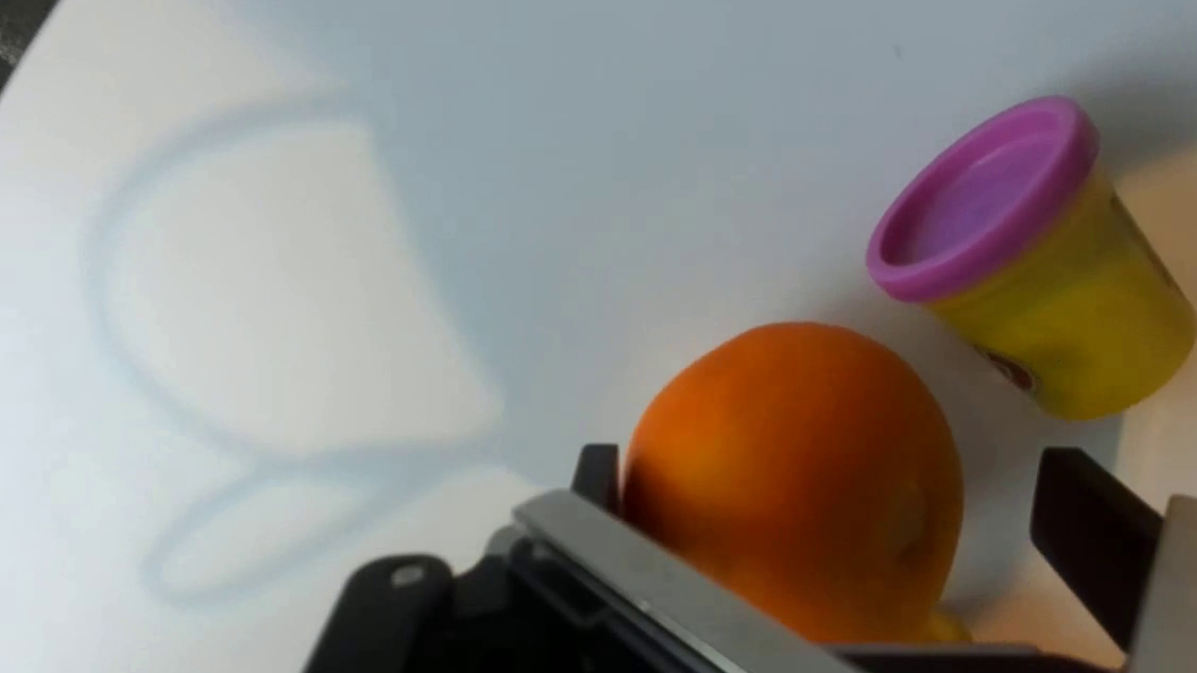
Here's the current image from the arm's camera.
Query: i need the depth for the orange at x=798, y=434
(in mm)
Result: 147mm
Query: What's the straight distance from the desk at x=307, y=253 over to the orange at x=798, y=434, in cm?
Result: 14.1cm
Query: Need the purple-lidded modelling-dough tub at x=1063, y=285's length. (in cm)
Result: 6.7cm
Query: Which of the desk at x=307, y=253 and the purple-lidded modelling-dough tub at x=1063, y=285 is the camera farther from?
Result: the desk
